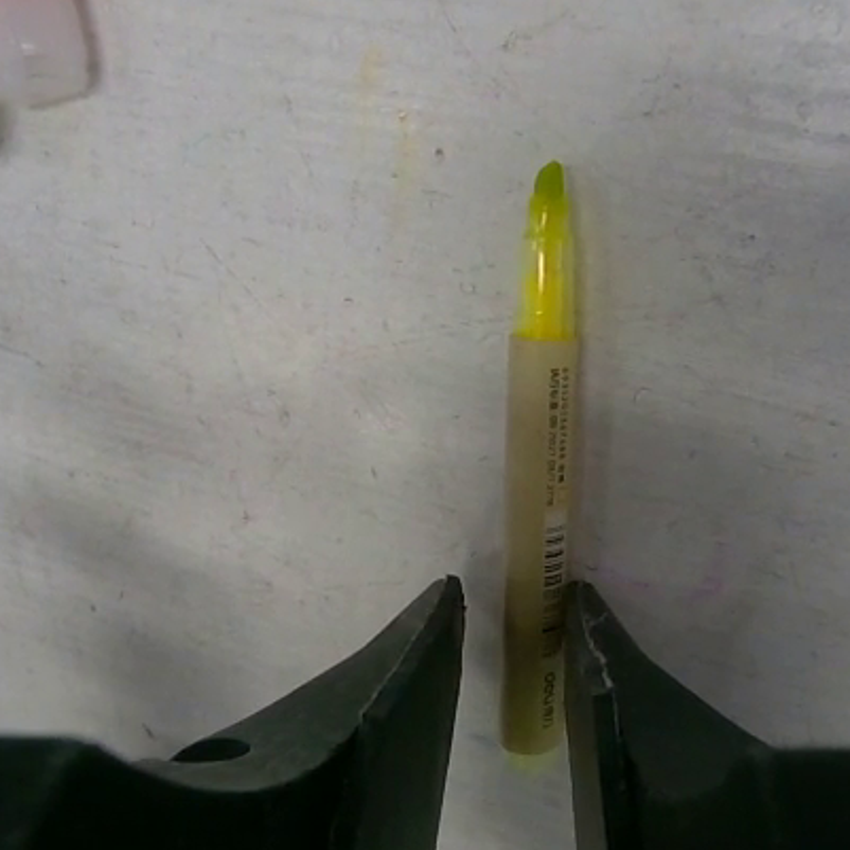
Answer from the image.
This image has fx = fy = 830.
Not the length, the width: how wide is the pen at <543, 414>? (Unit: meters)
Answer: The pen at <543, 414>: about 0.011 meters.
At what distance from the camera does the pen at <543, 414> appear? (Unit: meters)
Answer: 0.134 meters, roughly.
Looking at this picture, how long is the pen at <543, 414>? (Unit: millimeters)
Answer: That's around 100 millimeters.
